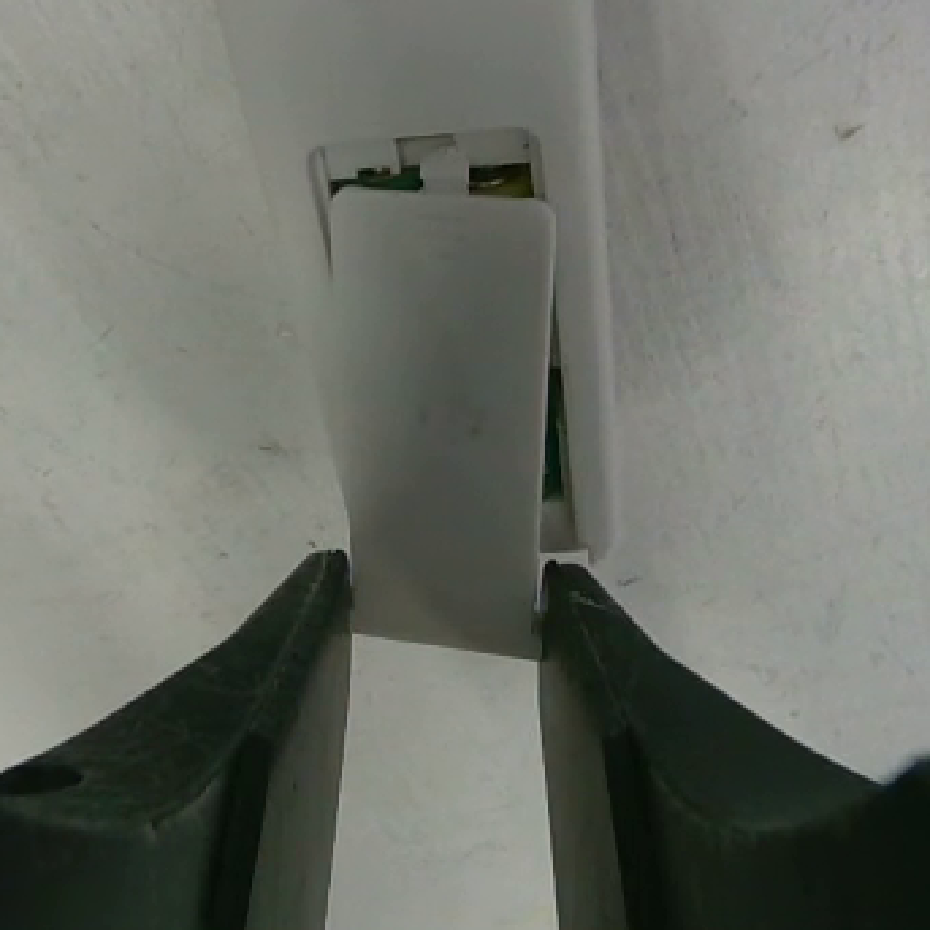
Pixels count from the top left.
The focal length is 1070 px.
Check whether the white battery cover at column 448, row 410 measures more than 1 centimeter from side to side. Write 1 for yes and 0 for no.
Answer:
1
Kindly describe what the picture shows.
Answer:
Two dark gripper fingers grasp a light-coloured cover that partly covers an open compartment in a white device resting on a scuffed, pale surface.
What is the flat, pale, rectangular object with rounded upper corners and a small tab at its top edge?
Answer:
It is a battery compartment cover.
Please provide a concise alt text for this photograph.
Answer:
A dark two-fingered gripper holds a pale battery cover over the open compartment of a white device.
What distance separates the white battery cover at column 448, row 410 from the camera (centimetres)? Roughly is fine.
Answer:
12 centimeters
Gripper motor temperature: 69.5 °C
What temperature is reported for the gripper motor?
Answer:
69.5 °C
